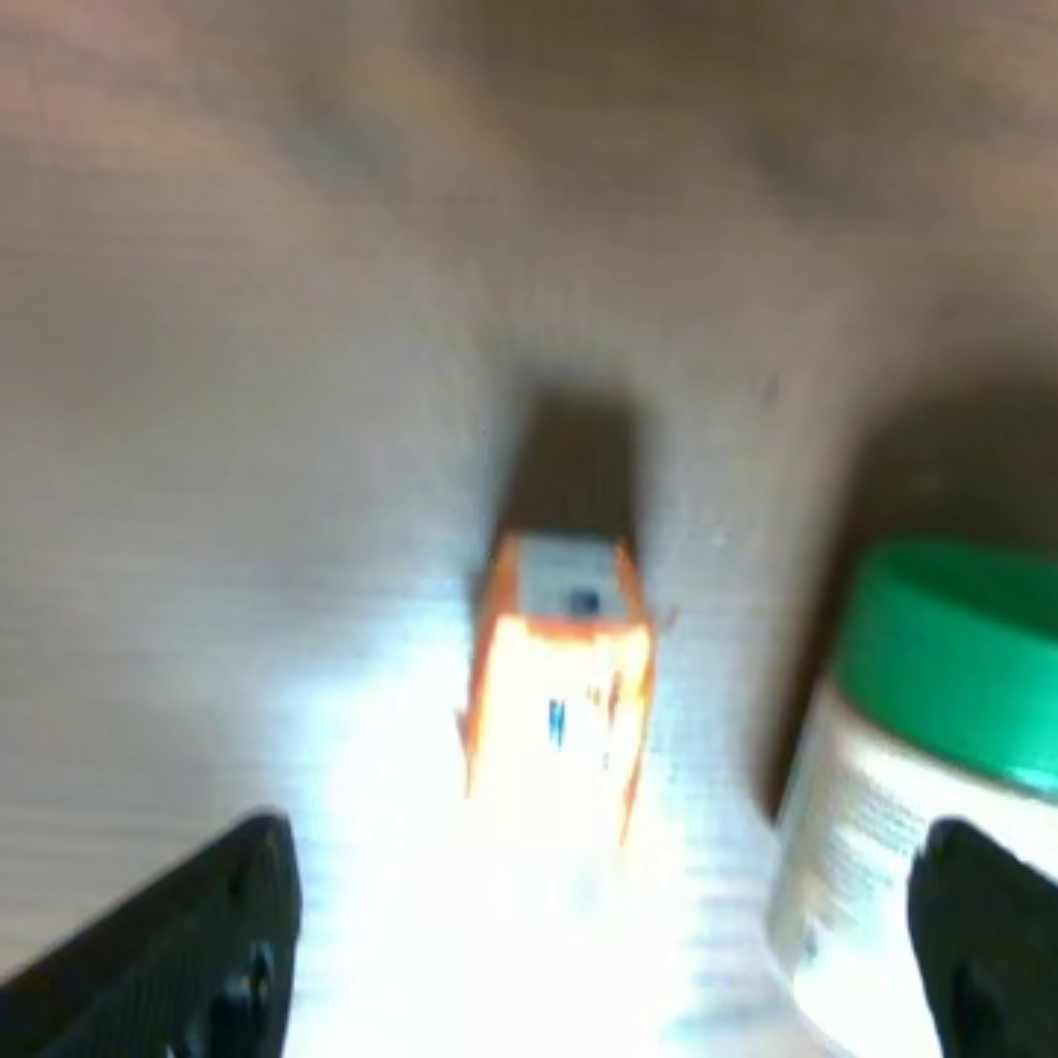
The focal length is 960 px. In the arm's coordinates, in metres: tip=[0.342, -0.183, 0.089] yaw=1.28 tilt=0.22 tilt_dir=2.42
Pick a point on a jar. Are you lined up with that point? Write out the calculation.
Jar: at (1033, 703)
Going straight down, the gripper lands at: (559, 673)
Gap right in the picture ≈ 0.069 m
Gap up in the picture ≈ -0.002 m
Picture right, in the arm's axes = (cos(yaw), sin(yaw)) = (cos(1.28), sin(1.28)) = (0.287, 0.958)
Picture up, in the arm's axes = (-sin(yaw), cos(yaw)) = (-0.958, 0.287)
Move = gap right * picture right + gap up * picture up = 0.069 * (0.287, 0.958) + (-0.002) * (-0.958, 0.287) = (0.022, 0.066) m
New position = tip + move = (0.342, -0.183) + (0.022, 0.066) = (0.364, -0.117) m
Length of the move = sqrt(0.022^2 + 0.066^2) = 0.070 m
Lined up (within 0.02 m)? 0.070 >= 0.02, so no
